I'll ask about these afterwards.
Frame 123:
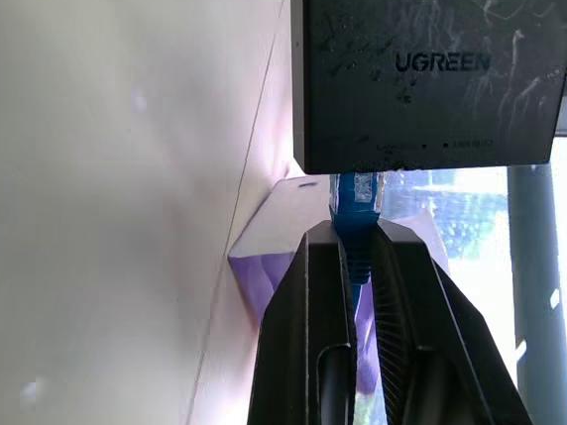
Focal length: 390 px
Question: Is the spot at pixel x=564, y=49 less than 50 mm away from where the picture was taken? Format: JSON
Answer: {"estimate": false}

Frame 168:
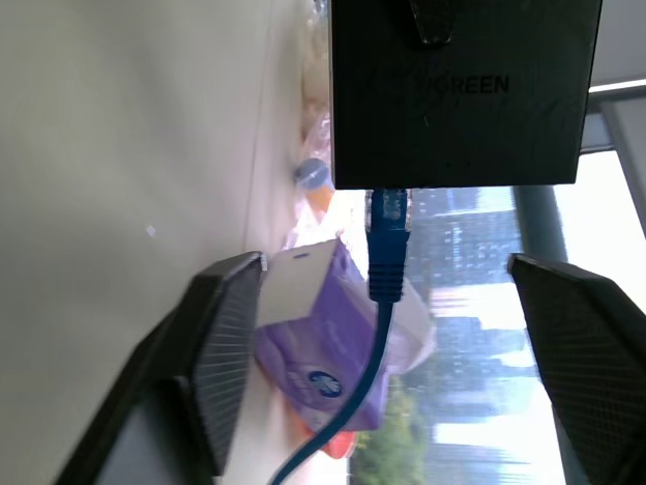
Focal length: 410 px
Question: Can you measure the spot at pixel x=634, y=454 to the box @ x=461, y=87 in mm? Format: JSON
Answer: {"estimate_mm": 73}

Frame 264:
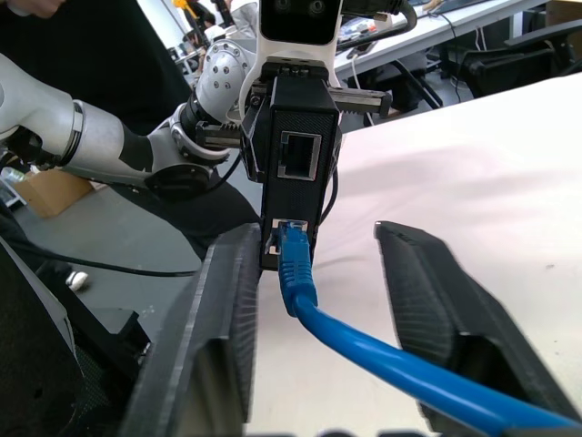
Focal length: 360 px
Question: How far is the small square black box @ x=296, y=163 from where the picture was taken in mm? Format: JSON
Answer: {"estimate_mm": 127}

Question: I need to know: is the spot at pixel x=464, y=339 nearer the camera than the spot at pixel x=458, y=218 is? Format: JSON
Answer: {"estimate": true}

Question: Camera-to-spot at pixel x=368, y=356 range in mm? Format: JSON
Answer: {"estimate_mm": 62}

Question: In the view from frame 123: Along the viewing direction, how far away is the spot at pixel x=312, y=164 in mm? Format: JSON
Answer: {"estimate_mm": 70}

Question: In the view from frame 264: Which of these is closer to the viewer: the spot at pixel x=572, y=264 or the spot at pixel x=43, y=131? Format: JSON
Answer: {"estimate": "spot at pixel x=572, y=264"}

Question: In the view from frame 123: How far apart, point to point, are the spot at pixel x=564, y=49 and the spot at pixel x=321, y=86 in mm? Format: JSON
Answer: {"estimate_mm": 43}

